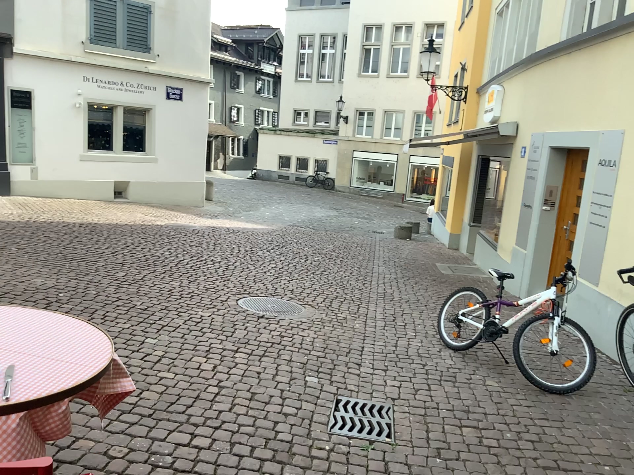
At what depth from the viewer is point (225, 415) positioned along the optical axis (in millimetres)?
3004

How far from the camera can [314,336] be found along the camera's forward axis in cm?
470

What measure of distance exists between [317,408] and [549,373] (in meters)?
2.01

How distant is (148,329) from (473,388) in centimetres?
256

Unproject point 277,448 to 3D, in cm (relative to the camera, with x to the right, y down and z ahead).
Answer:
(-18, 109, 273)

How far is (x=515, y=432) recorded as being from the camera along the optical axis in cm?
317

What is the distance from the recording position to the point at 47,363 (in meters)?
1.53

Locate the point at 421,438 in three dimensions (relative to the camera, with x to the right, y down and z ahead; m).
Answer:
(0.63, 1.15, 3.04)

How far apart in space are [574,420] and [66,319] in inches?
123

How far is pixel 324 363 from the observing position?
4.10 metres

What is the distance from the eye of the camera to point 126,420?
278 cm

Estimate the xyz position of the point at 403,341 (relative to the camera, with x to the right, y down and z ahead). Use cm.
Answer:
(85, 96, 488)

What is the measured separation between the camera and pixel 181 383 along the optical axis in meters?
3.35

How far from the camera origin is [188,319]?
4645 mm

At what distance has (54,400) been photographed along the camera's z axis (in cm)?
140
